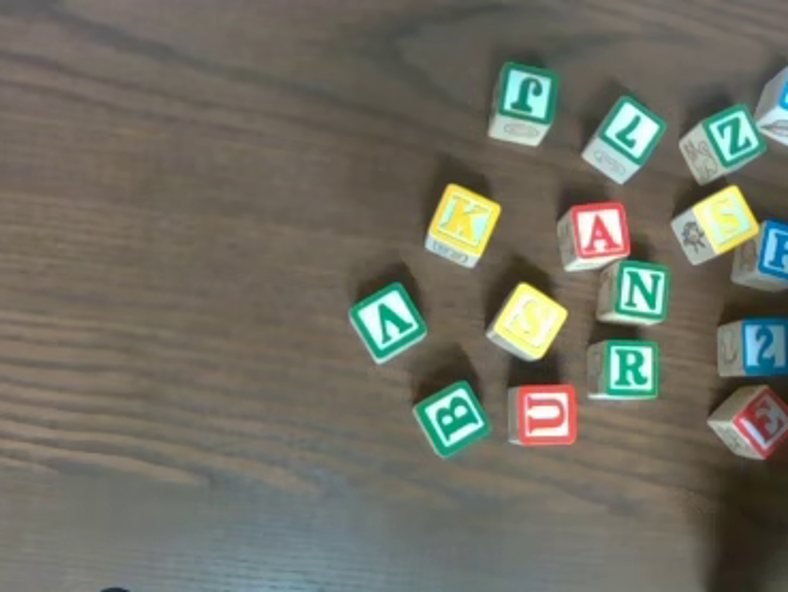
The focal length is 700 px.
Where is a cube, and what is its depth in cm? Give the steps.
Location: (385, 317)
Edge pixels: (373, 296), (404, 350)
Size in the image = √((404 − 373)² + (350 − 296)²) = 62 px
Physical size ≈ 3.1 cm
Distance = focal length × physical size ÷ size in the image = 700 × 3.1 ÷ 62 = 35.0 cm
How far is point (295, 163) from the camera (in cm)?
37.8
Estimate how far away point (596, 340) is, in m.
0.40
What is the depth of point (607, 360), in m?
0.37
